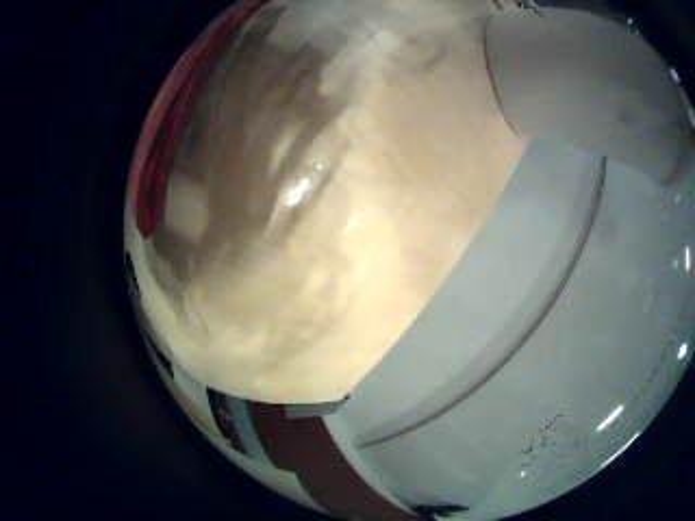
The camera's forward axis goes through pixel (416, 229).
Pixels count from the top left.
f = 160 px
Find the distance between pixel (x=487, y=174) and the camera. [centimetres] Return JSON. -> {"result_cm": 17}
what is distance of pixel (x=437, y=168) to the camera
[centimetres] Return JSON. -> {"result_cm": 13}
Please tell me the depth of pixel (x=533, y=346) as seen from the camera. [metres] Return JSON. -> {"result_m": 0.39}
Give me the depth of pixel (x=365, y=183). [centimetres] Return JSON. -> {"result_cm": 10}
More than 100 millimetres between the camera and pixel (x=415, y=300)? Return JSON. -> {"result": true}
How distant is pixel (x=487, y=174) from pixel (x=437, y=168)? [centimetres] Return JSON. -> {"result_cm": 8}
